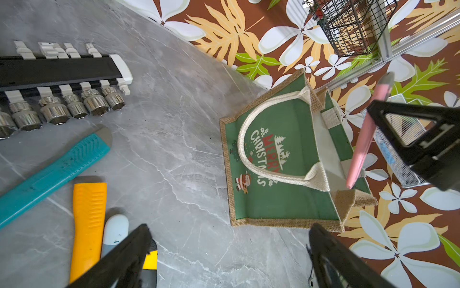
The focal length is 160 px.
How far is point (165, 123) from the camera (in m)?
0.333
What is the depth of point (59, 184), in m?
0.199
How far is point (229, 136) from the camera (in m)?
0.420
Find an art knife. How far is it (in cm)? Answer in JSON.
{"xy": [363, 139], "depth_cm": 21.5}
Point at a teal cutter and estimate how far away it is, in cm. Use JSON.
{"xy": [54, 169], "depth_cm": 19.9}
